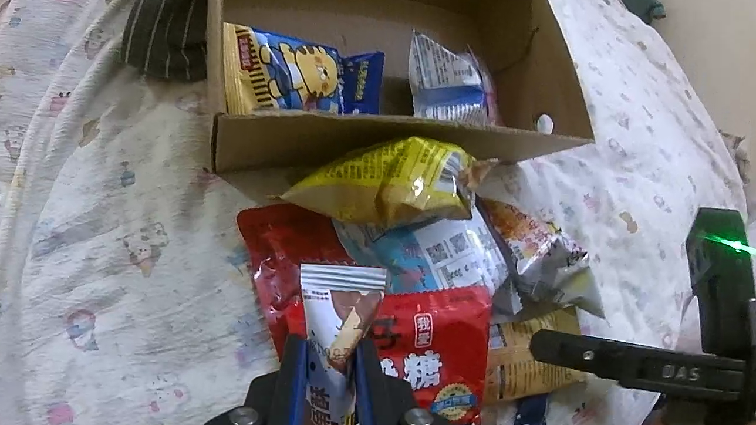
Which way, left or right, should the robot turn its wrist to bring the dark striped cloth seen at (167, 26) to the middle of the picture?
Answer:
Left
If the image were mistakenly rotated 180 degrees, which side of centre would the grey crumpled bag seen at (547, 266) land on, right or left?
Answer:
Left
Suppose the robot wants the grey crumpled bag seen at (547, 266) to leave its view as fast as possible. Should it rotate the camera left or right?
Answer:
Left
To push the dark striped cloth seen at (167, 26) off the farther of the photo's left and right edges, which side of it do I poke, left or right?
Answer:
Left
